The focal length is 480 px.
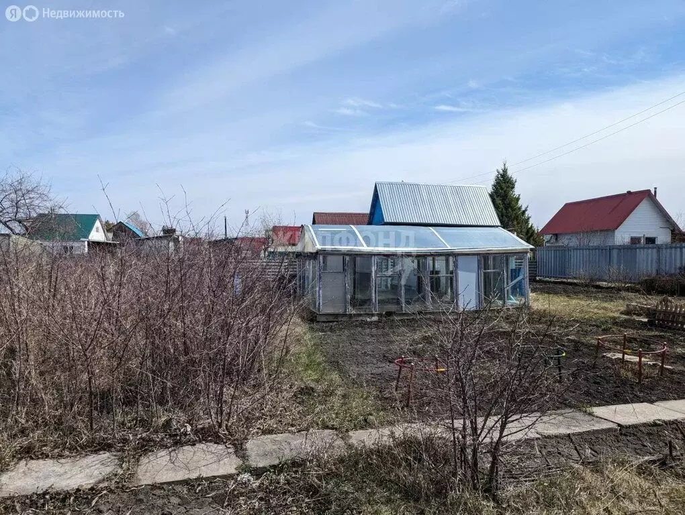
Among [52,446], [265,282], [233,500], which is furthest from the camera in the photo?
[265,282]

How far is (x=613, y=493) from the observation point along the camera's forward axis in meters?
3.27

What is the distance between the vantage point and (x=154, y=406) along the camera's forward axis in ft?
13.7

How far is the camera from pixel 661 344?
8.26 meters

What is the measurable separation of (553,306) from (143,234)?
40.4 feet

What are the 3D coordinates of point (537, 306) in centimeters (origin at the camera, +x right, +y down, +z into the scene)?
(605, 153, 1500)

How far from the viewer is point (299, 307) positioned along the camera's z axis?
6.79 m

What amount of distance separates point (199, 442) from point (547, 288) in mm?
20395

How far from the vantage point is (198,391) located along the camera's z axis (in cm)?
439

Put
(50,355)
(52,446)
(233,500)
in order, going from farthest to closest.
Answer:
(50,355), (52,446), (233,500)

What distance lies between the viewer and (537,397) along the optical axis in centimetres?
333

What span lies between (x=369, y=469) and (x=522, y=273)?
12.7 m

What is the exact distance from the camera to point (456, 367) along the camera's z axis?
307 cm

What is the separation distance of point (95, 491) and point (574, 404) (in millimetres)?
4317

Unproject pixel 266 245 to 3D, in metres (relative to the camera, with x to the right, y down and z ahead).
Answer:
(-1.01, -0.17, 6.46)

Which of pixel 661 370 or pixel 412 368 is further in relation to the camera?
pixel 661 370

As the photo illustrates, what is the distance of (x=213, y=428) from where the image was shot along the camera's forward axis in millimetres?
4043

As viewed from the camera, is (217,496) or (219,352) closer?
(217,496)

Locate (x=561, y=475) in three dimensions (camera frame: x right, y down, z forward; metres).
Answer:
(1.55, 1.55, 3.43)

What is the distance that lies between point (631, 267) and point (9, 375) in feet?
78.1

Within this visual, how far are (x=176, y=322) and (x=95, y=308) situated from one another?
69cm

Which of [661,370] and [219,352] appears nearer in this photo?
[219,352]

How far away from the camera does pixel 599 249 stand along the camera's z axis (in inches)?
936
